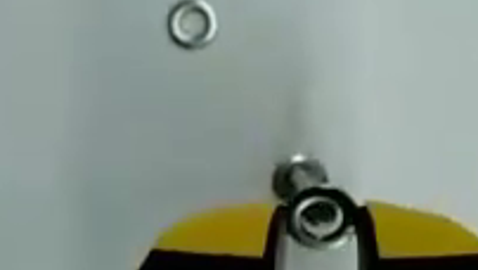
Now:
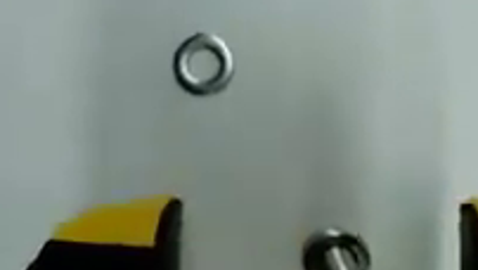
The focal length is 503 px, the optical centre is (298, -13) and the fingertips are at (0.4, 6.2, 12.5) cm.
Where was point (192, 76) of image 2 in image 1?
[182, 33]
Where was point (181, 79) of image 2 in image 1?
[172, 36]
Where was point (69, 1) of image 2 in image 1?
out of view
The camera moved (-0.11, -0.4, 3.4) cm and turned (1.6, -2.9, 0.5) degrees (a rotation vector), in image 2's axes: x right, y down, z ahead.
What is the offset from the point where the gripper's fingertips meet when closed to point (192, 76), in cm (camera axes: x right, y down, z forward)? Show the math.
Same point in image 1: (182, 33)
Lens distortion: too large to triangulate
Depth by eye ≈ 15.5 cm
Right of the camera = (x − centre x) × depth / focal length = (192 − 298) × 15.5 / 503 = -3.3 cm
Down from the camera = (y − centre y) × depth / focal length = (76 − (-13)) × 15.5 / 503 = 2.7 cm
From the fingertips = (right, down, depth) − fingertips = (-3.3, 2.7, 15.5) − (0.4, 6.2, 12.5) = (-3.7, -3.5, 3.0) cm
Between the fingers? no
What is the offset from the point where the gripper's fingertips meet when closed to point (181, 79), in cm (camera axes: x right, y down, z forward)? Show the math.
Same point in image 1: (172, 36)
Lens distortion: small
With the camera's turn undone = (172, 36) rotated by (-1.6, 2.9, -0.5) degrees = (199, 51)
Disparity in y = 51 − 79 = -28 px
Pixels from centre = 51 − (-13) = 64 px
Depth = (focal length × move down − pixels from centre × move ahead) / disparity = (503 × (-0.4) − 64 × 3.4) / (-28) = (-201.2 − 217.6) / (-28) = -418.8 / (-28) = 15.0 cm
Right of the camera = (x − centre x) × depth / focal length = (181 − 298) × 15.0 / 503 = -3.5 cm
Down from the camera = (y − centre y) × depth / focal length = (79 − (-13)) × 15.0 / 503 = 2.7 cm
From the fingertips = (right, down, depth) − fingertips = (-3.5, 2.7, 15.0) − (0.4, 6.2, 12.5) = (-3.9, -3.5, 2.5) cm
Between the fingers? no
